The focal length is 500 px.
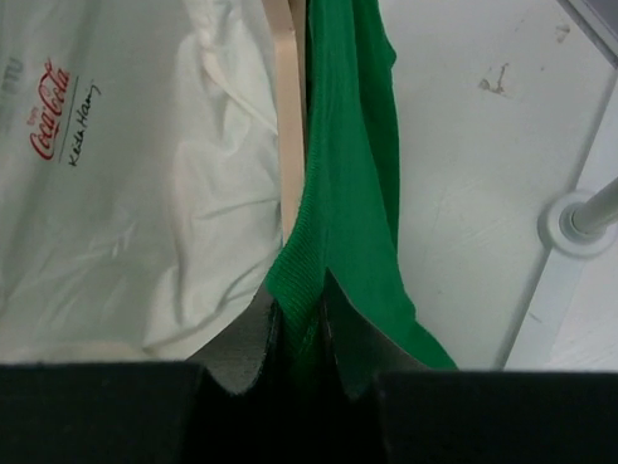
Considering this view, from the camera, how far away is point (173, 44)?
0.441m

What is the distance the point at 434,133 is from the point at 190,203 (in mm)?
248

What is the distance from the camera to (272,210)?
0.467m

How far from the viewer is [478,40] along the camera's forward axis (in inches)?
19.12

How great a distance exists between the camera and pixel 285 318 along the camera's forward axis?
110 mm

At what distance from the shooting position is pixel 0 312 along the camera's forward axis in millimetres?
314

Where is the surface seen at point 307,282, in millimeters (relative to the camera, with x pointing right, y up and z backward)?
(0, -12, -117)

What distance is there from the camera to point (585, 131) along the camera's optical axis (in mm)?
448

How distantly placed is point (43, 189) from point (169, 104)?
16.9 cm

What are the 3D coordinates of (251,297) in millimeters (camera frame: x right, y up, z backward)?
(-57, -64, -492)

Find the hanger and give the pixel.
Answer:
(290, 116)

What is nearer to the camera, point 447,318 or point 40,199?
point 40,199

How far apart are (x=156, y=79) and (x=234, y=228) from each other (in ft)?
0.497

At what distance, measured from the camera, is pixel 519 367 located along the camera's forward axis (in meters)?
0.417

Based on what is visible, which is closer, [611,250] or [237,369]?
[237,369]

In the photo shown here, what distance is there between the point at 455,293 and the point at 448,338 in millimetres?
41

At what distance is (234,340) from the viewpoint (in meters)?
0.095
